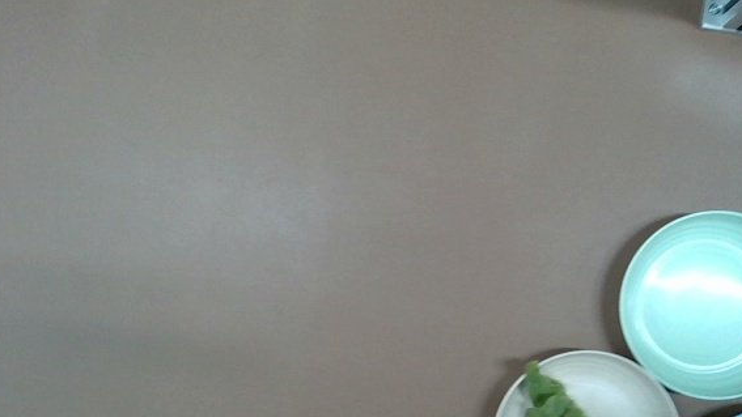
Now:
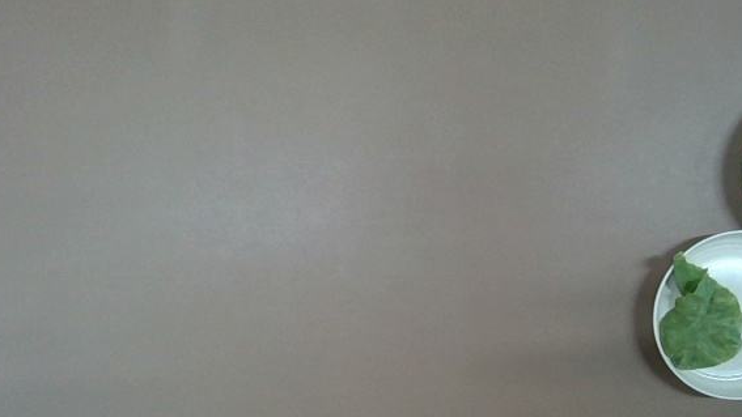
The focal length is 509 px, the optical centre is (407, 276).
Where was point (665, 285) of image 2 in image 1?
[516, 392]
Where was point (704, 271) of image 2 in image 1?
[560, 386]
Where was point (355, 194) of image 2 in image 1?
[218, 223]
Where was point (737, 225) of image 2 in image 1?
[605, 344]
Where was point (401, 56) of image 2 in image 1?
[295, 93]
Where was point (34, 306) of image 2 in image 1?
out of view
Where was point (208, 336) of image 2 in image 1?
[35, 337]
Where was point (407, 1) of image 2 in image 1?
[313, 40]
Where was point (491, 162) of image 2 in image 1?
[363, 222]
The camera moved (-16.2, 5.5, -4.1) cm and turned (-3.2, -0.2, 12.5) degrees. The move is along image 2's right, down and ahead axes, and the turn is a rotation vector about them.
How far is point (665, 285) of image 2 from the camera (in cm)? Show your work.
Match in image 1: (516, 392)
Lens distortion: small
With the camera's turn undone = (516, 392) rotated by (3.2, 0.2, -12.5) degrees = (536, 337)
Parallax in x = 536 - 665 = -129 px
Pixels from centre = 536 - 407 = 129 px
Depth = (focal length * move right - pixels from centre * move ahead) / parallax = (509 * (-16.2) - 129 * (-4.1)) / (-129) = (-8245.8 - (-528.9)) / (-129) = -7716.9 / (-129) = 59.8 cm
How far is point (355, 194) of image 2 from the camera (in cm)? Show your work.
Match in image 1: (218, 223)
Lens distortion: small
With the camera's turn undone = (218, 223) rotated by (3.2, 0.2, -12.5) degrees = (209, 237)
Parallax in x = 209 - 355 = -146 px
Pixels from centre = 209 - 407 = -198 px
Depth = (focal length * move right - pixels from centre * move ahead) / parallax = (509 * (-16.2) - (-198) * (-4.1)) / (-146) = (-8245.8 - 811.8) / (-146) = -9057.6 / (-146) = 62.0 cm
